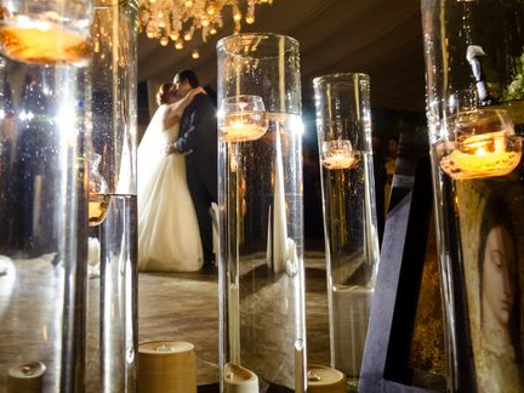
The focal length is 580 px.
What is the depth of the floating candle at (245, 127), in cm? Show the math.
Endpoints: (221, 128), (267, 126)
Real size ≈ 6.3 cm
Apparent size = √((267 - 221)² + (128 - 126)²) = 46 px
Depth = focal length · real size / apparent size = 580 · 6.3 / 46 = 79.4 cm
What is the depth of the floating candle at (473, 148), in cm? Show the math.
Endpoints: (435, 144), (522, 143)
Real size ≈ 9.2 cm
Apparent size = √((522 - 435)² + (144 - 143)²) = 87 px
Depth = focal length · real size / apparent size = 580 · 9.2 / 87 = 61.3 cm
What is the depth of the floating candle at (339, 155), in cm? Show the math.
Endpoints: (320, 154), (356, 154)
Real size ≈ 7.7 cm
Apparent size = 356 - 320 = 36 px
Depth = focal length · real size / apparent size = 580 · 7.7 / 36 = 124.1 cm
